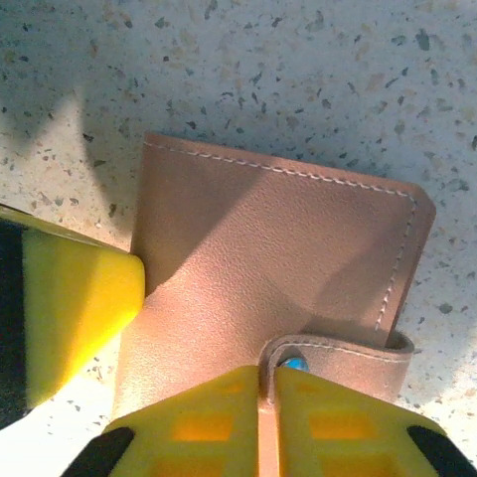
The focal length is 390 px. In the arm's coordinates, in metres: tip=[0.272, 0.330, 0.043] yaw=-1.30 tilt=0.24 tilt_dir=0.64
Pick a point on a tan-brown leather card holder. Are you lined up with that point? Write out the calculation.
Tan-brown leather card holder: at (277, 258)
Where the gripper would land: (271, 365)
Offset right in the image ≈ 0.002 m
Offset up in the image ≈ 0.029 m
Image right, in the arm's axes = (cos(yaw), sin(yaw)) = (cos(-1.30), sin(-1.30)) = (0.267, -0.964)
Image up, in the arm's axes = (-sin(yaw), cos(yaw)) = (0.964, 0.267)
Move = offset right × image right + offset up × image up = 0.002 × (0.267, -0.964) + 0.029 × (0.964, 0.267) = (0.028, 0.006) m
Target = tip + move = (0.272, 0.330) + (0.028, 0.006) = (0.300, 0.336) m
Distance to move = √(0.028² + 0.006²) = 0.029 m
Lined up (within 0.02 m)? 0.029 ≥ 0.02, so no
